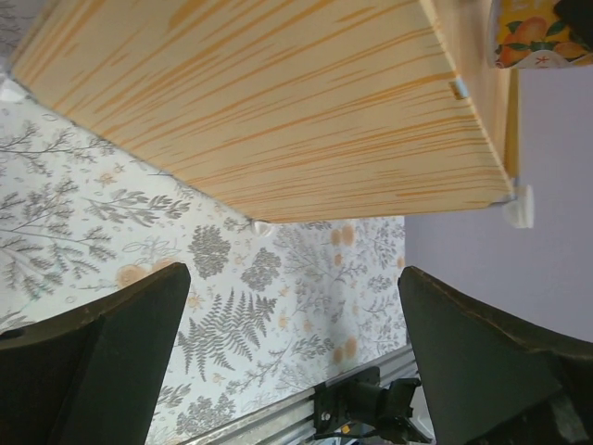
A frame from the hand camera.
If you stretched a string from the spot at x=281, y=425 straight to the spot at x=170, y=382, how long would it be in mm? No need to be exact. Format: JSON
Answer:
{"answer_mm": 204}
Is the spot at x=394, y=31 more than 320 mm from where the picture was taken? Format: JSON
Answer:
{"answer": false}
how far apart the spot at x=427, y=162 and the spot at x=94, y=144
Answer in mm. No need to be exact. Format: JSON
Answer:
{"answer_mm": 297}
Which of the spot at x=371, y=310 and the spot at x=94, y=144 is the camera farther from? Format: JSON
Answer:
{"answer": "spot at x=371, y=310"}
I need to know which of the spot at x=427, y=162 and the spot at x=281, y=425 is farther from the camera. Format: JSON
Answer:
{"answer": "spot at x=281, y=425"}
